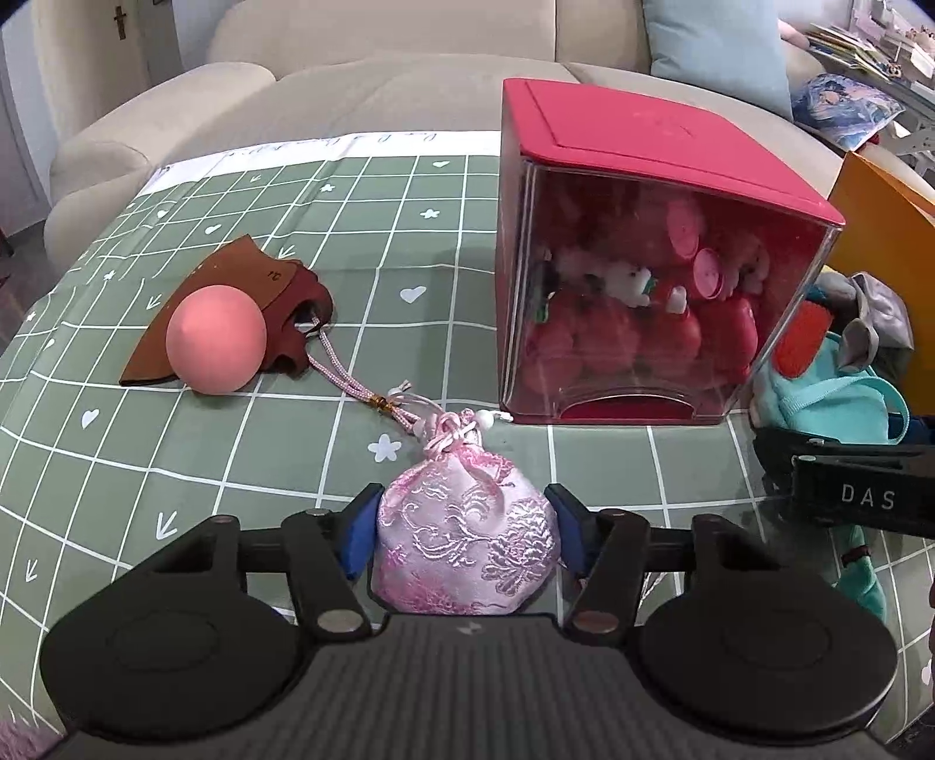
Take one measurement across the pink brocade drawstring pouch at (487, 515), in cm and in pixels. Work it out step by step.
Physical size ≈ 5.1 cm
Edges: (378, 507), (556, 520)
Size in pixels = sqrt((556 - 378)^2 + (520 - 507)^2) = 178 px
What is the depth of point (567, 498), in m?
0.124
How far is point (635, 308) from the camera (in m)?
0.141
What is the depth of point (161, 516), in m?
0.150
